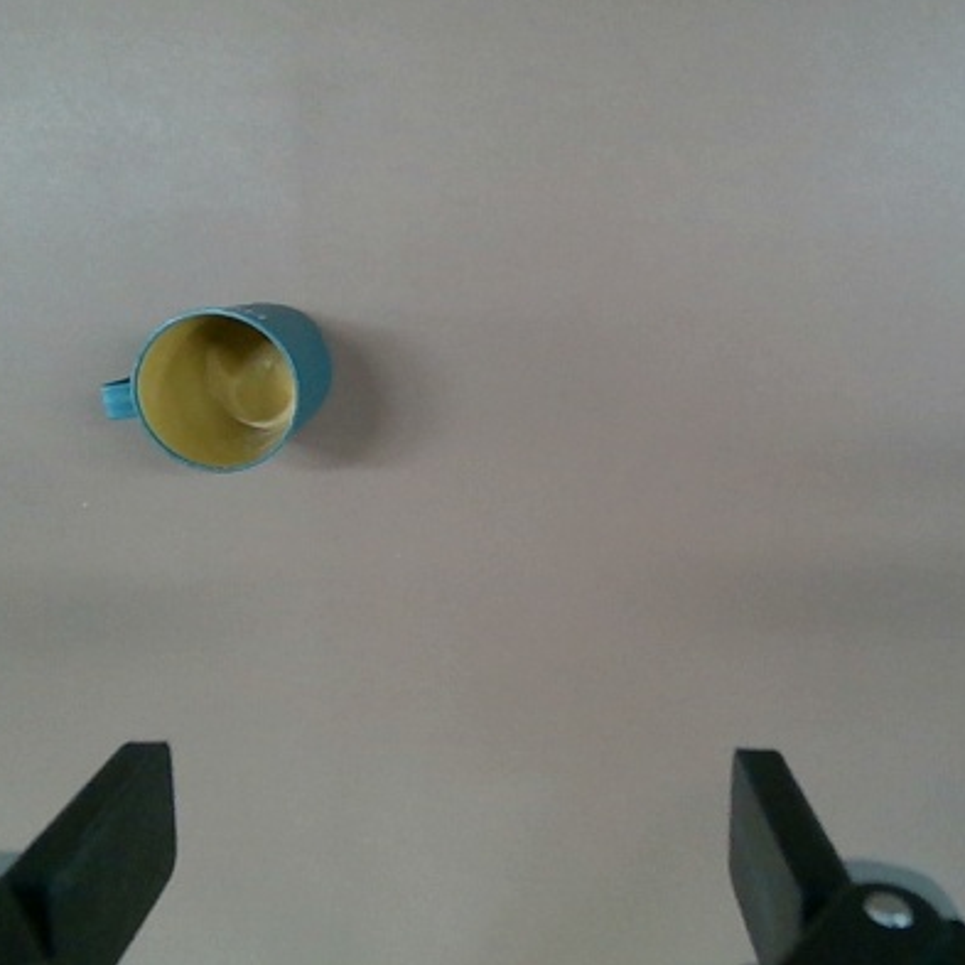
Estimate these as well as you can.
Would a gripper nudging the handle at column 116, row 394 straight to the image's closest side edge push it left or right?
left
Splitting the image down the middle and listing items per half, on which half's list, left or right, does the cup not appear?
right
If the handle slid a bit leftward in the camera's view, would the room between it and the gripper become smaller or larger?
larger
